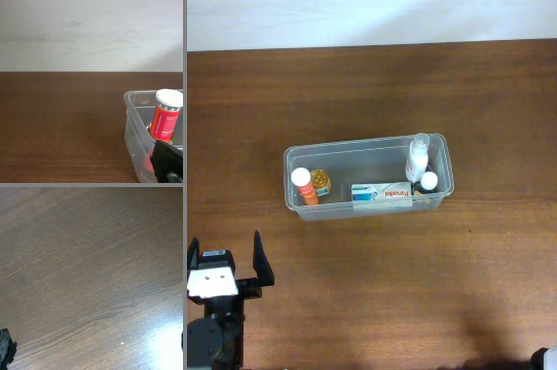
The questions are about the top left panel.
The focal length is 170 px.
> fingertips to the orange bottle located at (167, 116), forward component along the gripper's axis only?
I'd say 9.8 cm.
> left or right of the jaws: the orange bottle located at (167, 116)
Going by the photo, right.
